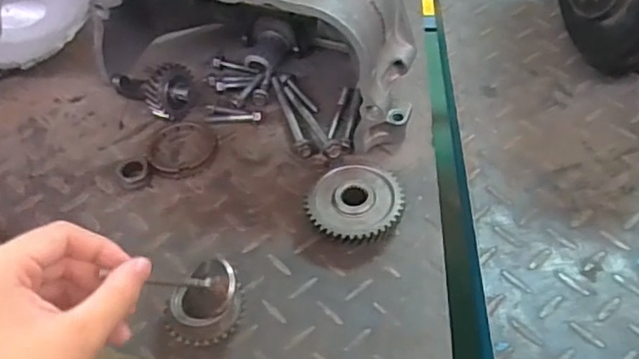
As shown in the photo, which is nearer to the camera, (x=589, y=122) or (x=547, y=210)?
(x=547, y=210)

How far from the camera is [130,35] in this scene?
569mm

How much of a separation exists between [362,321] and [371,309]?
1.2 centimetres

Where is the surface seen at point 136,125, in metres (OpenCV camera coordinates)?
(-0.169, -0.050, 0.552)

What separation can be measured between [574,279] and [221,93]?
1.117 ft

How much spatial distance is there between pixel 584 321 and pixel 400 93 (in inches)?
10.17

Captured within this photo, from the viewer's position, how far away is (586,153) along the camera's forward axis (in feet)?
1.636

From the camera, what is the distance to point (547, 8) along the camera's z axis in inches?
24.92

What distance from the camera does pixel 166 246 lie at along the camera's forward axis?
0.457 m

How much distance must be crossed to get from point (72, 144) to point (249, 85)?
0.169 m

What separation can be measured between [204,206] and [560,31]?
39.6 cm

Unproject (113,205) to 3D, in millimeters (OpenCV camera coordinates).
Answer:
(-169, 22, 492)

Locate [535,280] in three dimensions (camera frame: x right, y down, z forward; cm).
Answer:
(15.2, 7.2, 42.2)

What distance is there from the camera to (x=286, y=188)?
49.0 centimetres

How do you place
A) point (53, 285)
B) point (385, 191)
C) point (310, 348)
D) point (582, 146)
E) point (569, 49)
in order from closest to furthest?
point (53, 285) < point (310, 348) < point (385, 191) < point (582, 146) < point (569, 49)

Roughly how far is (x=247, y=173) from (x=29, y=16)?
266 millimetres

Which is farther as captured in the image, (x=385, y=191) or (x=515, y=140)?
(x=515, y=140)

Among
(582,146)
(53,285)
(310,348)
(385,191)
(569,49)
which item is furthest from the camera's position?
(569,49)

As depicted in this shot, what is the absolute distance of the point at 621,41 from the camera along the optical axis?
1.595 ft

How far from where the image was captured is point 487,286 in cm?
41.9

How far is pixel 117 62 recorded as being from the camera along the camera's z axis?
0.571m

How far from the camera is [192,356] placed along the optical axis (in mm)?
400

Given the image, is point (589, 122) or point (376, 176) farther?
point (589, 122)
